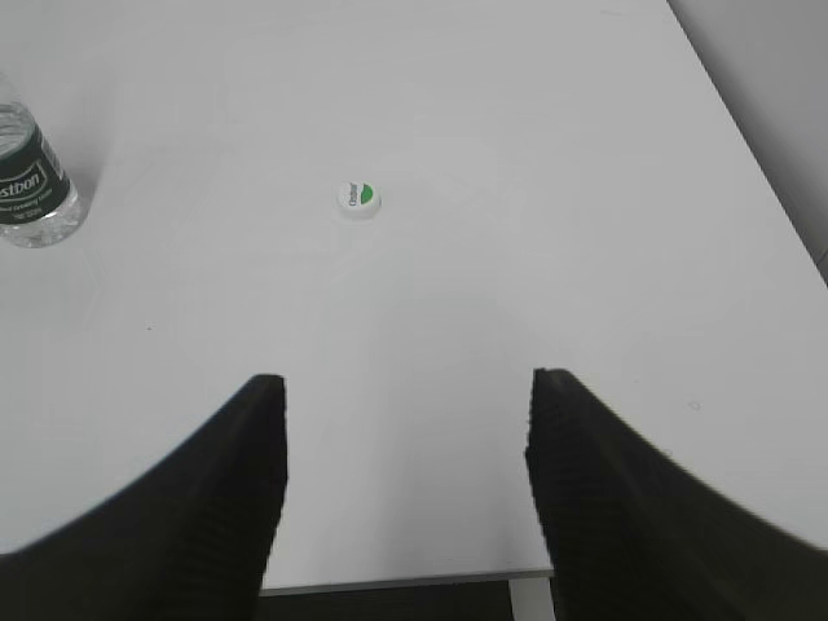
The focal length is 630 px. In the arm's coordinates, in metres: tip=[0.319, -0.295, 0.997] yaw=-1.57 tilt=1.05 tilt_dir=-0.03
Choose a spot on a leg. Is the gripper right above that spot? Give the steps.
Leg: pixel (531, 599)
Going straight down, the gripper lands at: (380, 620)
Offset right in the image ≈ 0.078 m
Offset up in the image ≈ 0.010 m
Image right, in the arm's axes = (cos(yaw), sin(yaw)) = (cos(-1.57), sin(-1.57)) = (0.001, -1.000)
Image up, in the arm's axes = (-sin(yaw), cos(yaw)) = (1.000, 0.001)
Move = offset right × image right + offset up × image up = 0.078 × (0.001, -1.000) + 0.010 × (1.000, 0.001) = (0.010, -0.078) m
Target = tip + move = (0.319, -0.295) + (0.010, -0.078) = (0.329, -0.373) m
Distance to move = √(0.010² + (-0.078)²) = 0.079 m
Lined up (within 0.02 m)? 0.079 ≥ 0.02, so no
